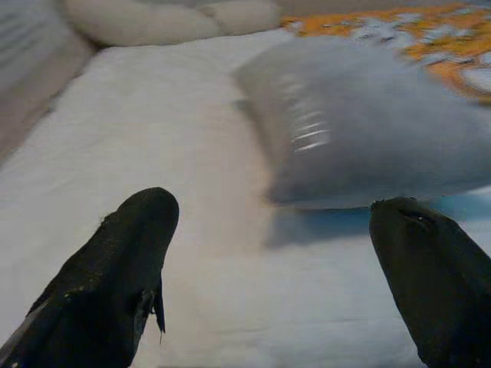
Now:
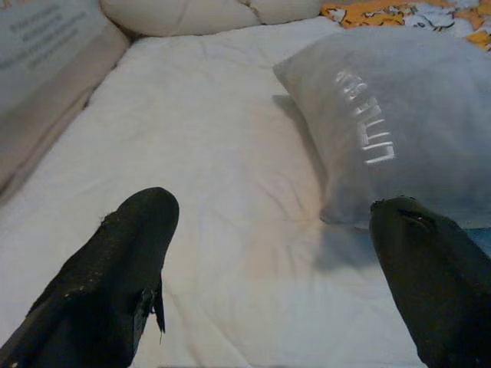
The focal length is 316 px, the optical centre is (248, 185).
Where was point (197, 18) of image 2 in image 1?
[161, 29]
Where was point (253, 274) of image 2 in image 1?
[210, 254]
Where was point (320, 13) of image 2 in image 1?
[280, 25]
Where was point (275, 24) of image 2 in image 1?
[237, 34]
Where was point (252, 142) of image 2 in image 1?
[211, 141]
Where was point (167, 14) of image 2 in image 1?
[131, 25]
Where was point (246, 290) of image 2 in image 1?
[203, 269]
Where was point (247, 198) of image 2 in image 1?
[206, 190]
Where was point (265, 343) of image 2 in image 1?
[219, 311]
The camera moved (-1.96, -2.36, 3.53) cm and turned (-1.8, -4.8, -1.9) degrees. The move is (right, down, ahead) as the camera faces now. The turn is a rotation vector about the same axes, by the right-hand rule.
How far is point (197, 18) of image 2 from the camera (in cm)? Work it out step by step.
In image 1: (161, 29)
Lens distortion: small
Without the rotation = (161, 29) rotated by (1.8, 4.8, 1.9) degrees = (193, 17)
Shift in x = 193 - 197 = -4 px, too small to triangulate
Estimated depth: about 103.6 cm
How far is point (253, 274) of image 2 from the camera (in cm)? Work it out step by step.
In image 1: (210, 254)
Lens distortion: small
Without the rotation = (210, 254) rotated by (1.8, 4.8, 1.9) degrees = (235, 242)
Shift in y = 242 - 274 = -32 px
Pixels from centre = 242 - 185 = 57 px
Depth = (focal length * move down - pixels from centre * move ahead) / shift = (316 * (-2.36) - 57 * 3.53) / (-32) = (-745.76 - 201.21) / (-32) = -946.97 / (-32) = 29.6 cm
